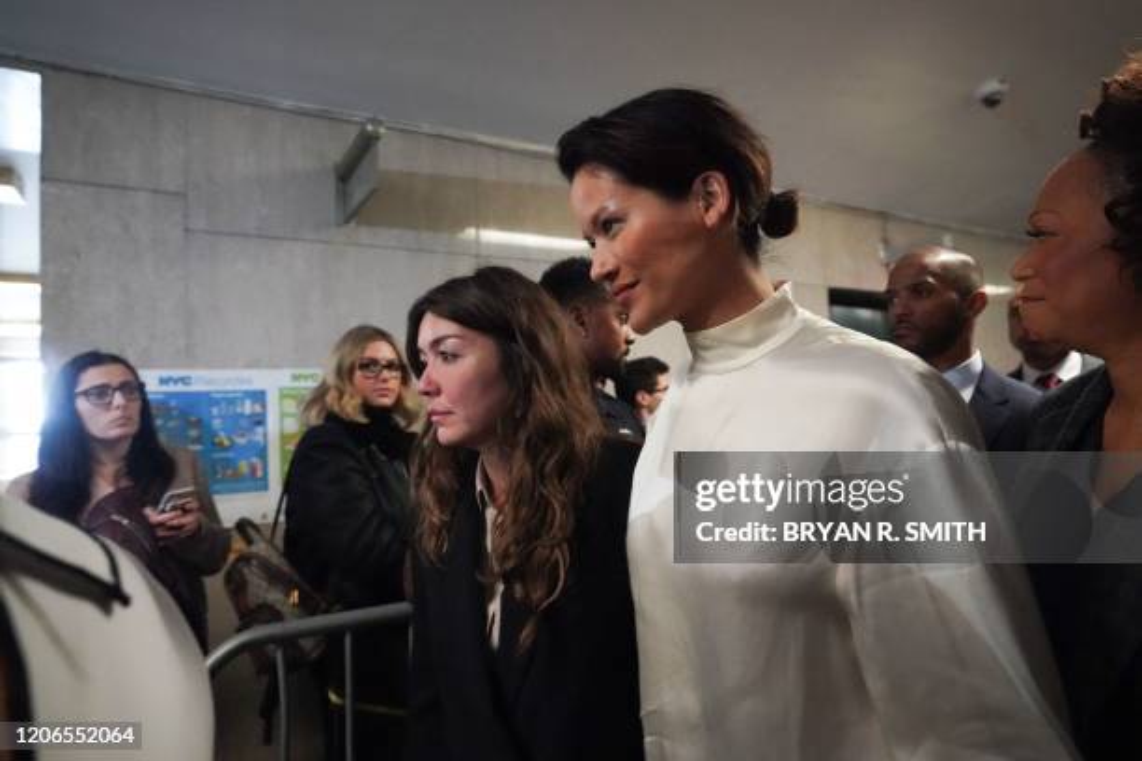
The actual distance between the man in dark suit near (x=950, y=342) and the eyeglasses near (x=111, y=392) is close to 2.0 metres.
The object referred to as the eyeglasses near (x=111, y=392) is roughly 0.1 metres long.
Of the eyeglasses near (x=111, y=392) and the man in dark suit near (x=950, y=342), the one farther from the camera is the man in dark suit.
